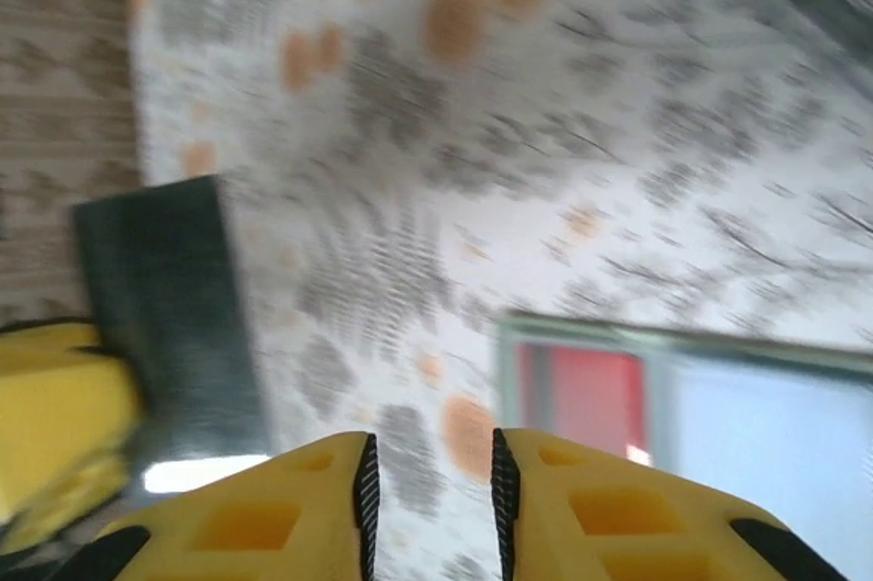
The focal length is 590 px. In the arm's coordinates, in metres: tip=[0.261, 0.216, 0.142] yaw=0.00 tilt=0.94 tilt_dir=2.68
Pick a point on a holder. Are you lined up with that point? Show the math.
Holder: at (728, 397)
Spot straight below the gripper: (769, 324)
Error right in the picture ≈ -0.011 m
Error up in the picture ≈ -0.024 m
Picture right, in the arm's axes = (cos(yaw), sin(yaw)) = (cos(0.00), sin(0.00)) = (1.000, 0.000)
Picture up, in the arm's axes = (-sin(yaw), cos(yaw)) = (0.000, 1.000)
Move = error right × picture right + error up × picture up = -0.011 × (1.000, 0.000) + (-0.024) × (0.000, 1.000) = (-0.011, -0.024) m
New position = tip + move = (0.261, 0.216) + (-0.011, -0.024) = (0.250, 0.192) m
Length of the move = √((-0.011)² + (-0.024)²) = 0.026 m
Lined up (within 0.02 m)? 0.026 ≥ 0.02, so no
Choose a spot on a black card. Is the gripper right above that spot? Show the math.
Black card: at (168, 307)
Spot straight below the gripper: (769, 324)
Error right in the picture ≈ -0.070 m
Error up in the picture ≈ 0.016 m
Picture right, in the arm's axes = (cos(yaw), sin(yaw)) = (cos(0.00), sin(0.00)) = (1.000, 0.000)
Picture up, in the arm's axes = (-sin(yaw), cos(yaw)) = (0.000, 1.000)
Move = error right × picture right + error up × picture up = -0.070 × (1.000, 0.000) + 0.016 × (0.000, 1.000) = (-0.070, 0.016) m
New position = tip + move = (0.261, 0.216) + (-0.070, 0.016) = (0.191, 0.232) m
Length of the move = √((-0.070)² + 0.016²) = 0.072 m
Lined up (within 0.02 m)? 0.072 ≥ 0.02, so no
